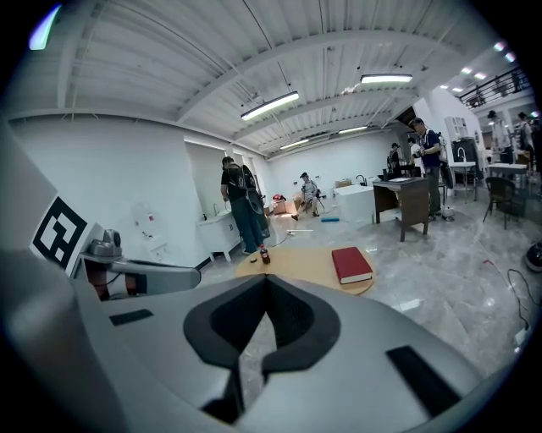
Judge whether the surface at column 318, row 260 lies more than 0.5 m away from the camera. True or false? true
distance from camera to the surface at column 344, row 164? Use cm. roughly 457.1 cm
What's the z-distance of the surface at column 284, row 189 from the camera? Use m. roughly 5.621 m
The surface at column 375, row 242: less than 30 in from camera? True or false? false
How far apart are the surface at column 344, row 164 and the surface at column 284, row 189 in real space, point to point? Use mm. roughly 2715 mm
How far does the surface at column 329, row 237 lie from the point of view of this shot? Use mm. roughly 2090 mm
